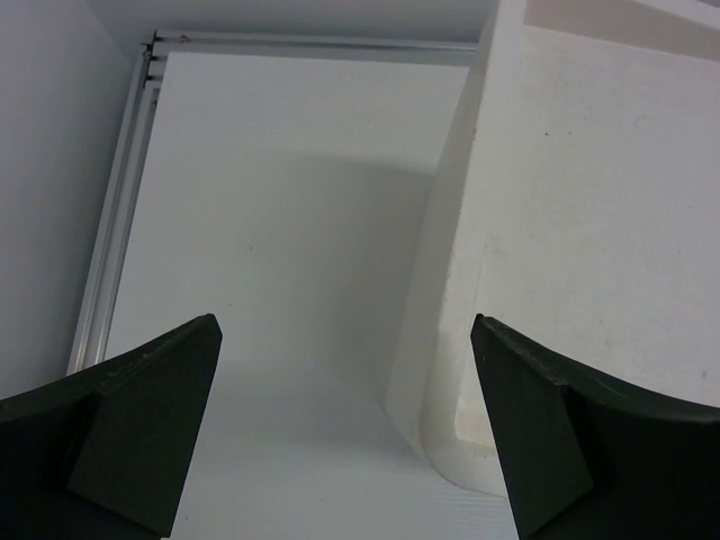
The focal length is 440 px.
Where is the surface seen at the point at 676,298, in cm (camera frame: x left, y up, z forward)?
(-15.8, -1.4, 22.1)

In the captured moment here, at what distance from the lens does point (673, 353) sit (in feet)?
0.701

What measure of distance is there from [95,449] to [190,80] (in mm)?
550

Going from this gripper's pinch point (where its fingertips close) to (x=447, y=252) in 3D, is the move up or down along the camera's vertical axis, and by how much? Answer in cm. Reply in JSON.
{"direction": "up", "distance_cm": 2.7}

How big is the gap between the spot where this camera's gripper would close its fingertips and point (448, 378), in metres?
0.056

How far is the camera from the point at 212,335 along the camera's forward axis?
144mm

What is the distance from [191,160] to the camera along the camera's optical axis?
0.508 meters

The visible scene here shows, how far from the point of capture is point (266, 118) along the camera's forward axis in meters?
0.520

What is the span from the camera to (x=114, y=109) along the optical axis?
2.016 ft

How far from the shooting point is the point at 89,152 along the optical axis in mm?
568

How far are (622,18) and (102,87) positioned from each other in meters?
0.613

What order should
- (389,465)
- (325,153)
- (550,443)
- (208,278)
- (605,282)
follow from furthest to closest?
(325,153)
(208,278)
(389,465)
(605,282)
(550,443)

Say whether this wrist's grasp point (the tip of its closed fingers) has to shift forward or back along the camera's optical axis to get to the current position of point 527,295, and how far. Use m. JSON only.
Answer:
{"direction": "forward", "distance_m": 0.072}

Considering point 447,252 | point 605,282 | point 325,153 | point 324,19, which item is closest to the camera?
point 447,252

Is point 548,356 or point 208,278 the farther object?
point 208,278

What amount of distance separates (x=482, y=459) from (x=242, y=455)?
0.320m

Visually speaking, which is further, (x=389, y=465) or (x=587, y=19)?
(x=389, y=465)

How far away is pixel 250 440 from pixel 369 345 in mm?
148

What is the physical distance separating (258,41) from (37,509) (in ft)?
1.958

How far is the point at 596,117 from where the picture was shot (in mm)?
247

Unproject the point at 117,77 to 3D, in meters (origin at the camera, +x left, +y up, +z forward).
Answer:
(0.351, 0.275, 0.621)

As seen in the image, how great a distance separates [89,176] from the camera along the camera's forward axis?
0.569m

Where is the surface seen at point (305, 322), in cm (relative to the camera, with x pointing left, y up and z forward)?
(6.1, -5.4, 45.8)

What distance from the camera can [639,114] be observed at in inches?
9.74

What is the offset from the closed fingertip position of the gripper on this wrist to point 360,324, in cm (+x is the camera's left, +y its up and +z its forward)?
(-0.3, -3.7, 30.7)

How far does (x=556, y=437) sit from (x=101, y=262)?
54.8cm
